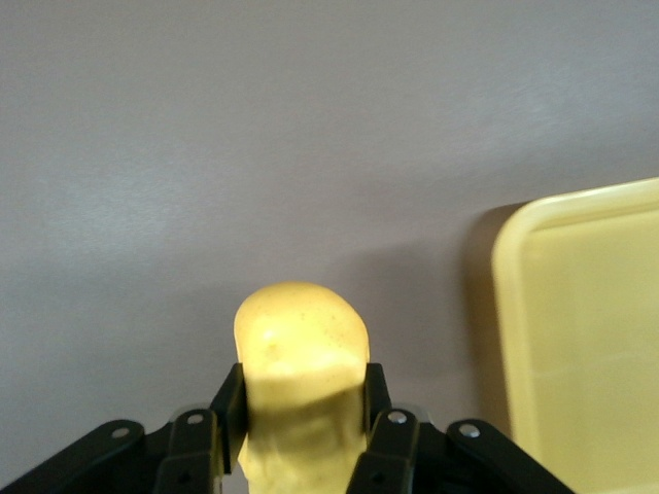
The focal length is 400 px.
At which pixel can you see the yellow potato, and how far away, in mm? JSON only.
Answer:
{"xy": [299, 340], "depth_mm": 140}

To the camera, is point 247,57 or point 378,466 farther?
point 247,57

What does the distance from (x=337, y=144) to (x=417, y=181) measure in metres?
0.06

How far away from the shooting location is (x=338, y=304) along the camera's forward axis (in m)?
0.15

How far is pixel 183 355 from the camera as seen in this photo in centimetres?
26.7

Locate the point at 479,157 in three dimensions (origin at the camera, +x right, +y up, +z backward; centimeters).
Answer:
(9.2, 5.9, -25.0)

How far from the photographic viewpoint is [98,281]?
0.870 ft

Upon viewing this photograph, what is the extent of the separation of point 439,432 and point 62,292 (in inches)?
10.31

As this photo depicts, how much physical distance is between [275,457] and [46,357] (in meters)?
0.22

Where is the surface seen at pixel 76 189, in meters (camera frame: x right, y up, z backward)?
(-0.167, 0.040, -0.258)

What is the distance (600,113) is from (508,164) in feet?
0.21

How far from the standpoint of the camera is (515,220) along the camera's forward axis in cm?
23.3

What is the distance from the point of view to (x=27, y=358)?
27.2 cm

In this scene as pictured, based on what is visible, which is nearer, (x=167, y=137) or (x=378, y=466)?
(x=378, y=466)

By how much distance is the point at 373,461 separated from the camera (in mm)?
90

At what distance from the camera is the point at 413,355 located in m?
0.27

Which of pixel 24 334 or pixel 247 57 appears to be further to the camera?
pixel 24 334

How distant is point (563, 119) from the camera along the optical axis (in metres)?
0.25
